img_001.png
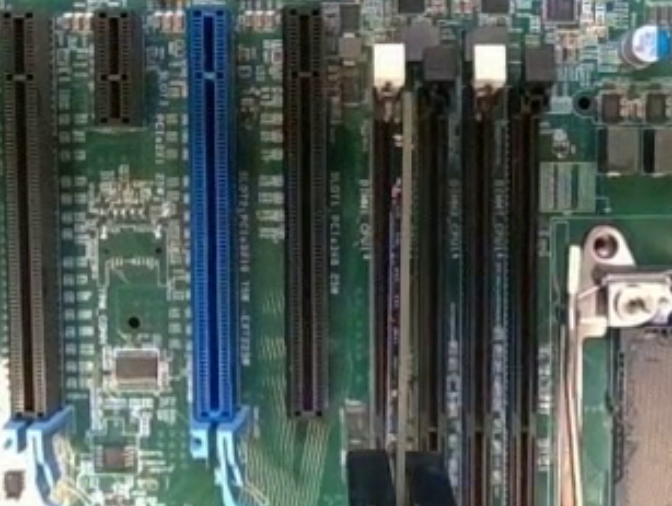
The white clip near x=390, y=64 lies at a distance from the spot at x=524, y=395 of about 80 mm.
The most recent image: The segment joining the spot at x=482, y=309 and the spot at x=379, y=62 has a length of 60 mm.
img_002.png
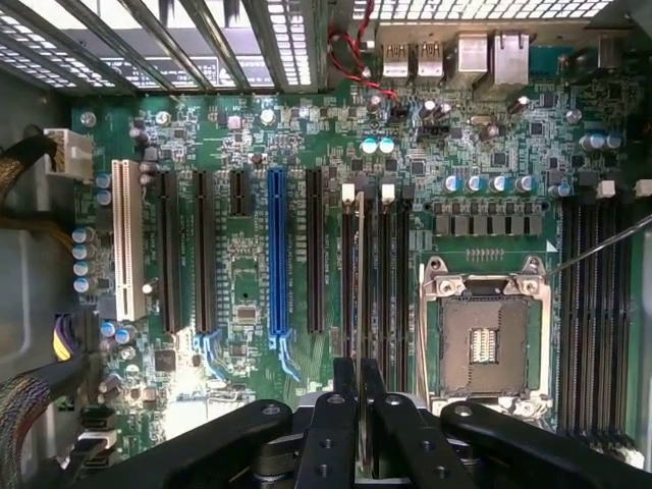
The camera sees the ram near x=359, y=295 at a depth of 225 mm.
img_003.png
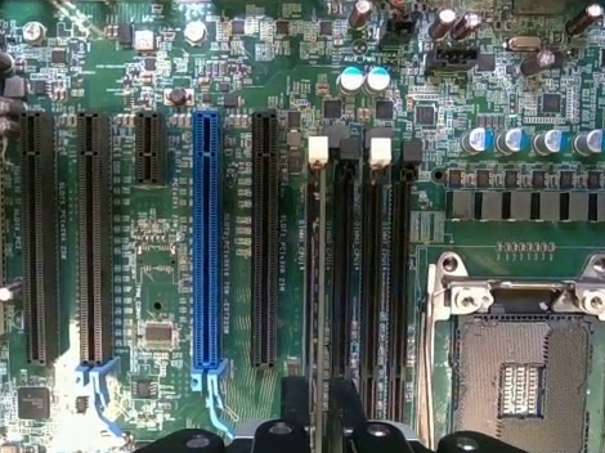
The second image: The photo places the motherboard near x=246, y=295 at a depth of 227 mm.
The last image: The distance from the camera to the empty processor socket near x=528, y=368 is 189 mm.
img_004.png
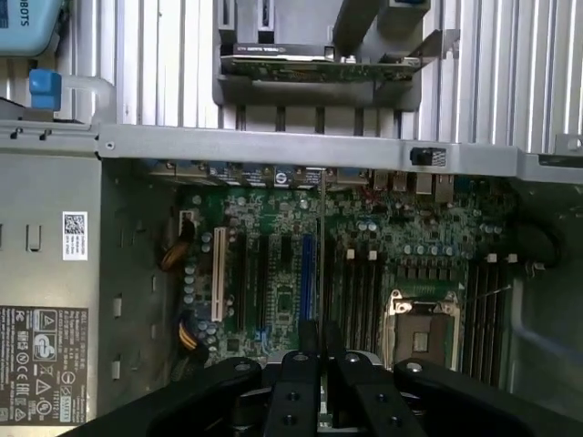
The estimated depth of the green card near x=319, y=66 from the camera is 282 mm.
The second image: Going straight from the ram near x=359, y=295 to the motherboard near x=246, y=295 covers 64 mm.
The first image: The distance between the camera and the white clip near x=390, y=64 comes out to 175 mm.
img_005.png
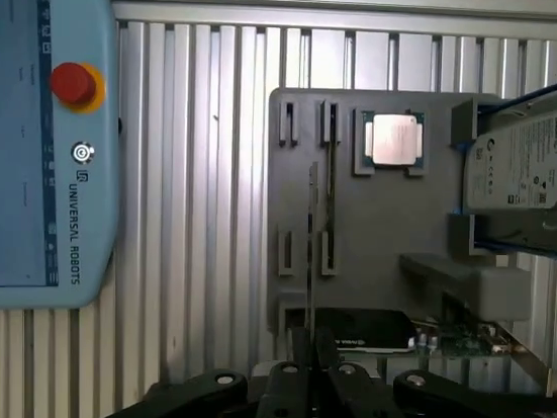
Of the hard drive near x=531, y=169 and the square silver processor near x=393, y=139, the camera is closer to the hard drive.
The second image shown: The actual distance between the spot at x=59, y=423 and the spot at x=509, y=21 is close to 312 mm.
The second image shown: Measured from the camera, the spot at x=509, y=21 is 183 mm away.
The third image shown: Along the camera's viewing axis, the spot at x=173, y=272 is 185 mm out.
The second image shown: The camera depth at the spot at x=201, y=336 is 216 mm.
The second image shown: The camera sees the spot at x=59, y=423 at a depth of 222 mm.
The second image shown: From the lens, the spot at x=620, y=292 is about 224 mm away.
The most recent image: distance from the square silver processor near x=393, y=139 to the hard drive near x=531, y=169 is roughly 108 mm
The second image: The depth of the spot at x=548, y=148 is 222 mm.
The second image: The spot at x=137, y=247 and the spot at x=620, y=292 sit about 270 mm from each other.
